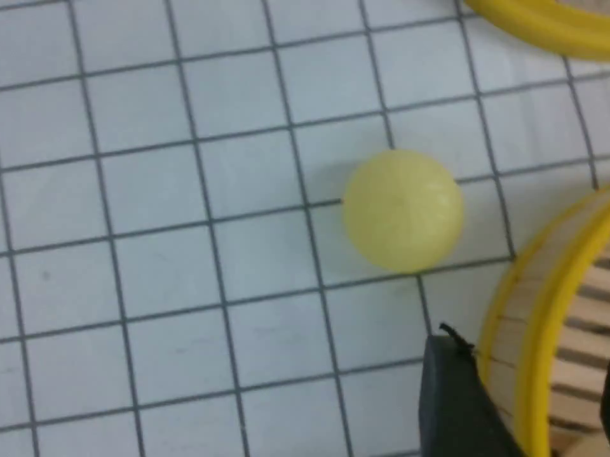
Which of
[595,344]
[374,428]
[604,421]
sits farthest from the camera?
[374,428]

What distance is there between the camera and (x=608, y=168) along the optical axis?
0.931 ft

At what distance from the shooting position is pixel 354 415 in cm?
27.3

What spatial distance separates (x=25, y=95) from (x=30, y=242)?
0.074m

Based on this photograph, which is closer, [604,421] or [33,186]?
[604,421]

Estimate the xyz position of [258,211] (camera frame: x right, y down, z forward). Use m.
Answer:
(-0.023, -0.009, 0.284)

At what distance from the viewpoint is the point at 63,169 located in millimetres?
286

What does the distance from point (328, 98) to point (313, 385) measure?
14.2cm

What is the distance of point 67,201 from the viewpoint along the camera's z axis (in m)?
0.285

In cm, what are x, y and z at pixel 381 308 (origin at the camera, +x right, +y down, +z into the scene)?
(3.7, 3.9, 27.9)

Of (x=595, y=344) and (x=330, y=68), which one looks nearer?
(x=595, y=344)

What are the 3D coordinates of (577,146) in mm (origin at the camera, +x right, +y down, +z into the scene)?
(136, -41, 285)

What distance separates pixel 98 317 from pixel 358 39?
189mm

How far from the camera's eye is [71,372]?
0.907ft

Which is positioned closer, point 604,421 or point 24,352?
point 604,421

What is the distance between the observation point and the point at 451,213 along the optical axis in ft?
0.835

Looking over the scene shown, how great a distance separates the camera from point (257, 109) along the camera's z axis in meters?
0.289

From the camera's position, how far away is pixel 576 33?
0.279m

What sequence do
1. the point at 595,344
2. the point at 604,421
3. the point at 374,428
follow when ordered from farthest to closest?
1. the point at 374,428
2. the point at 595,344
3. the point at 604,421

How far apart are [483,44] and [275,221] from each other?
5.46 inches

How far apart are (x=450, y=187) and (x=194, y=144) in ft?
0.414

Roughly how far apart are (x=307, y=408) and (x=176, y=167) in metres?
0.134

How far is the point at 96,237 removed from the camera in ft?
0.930
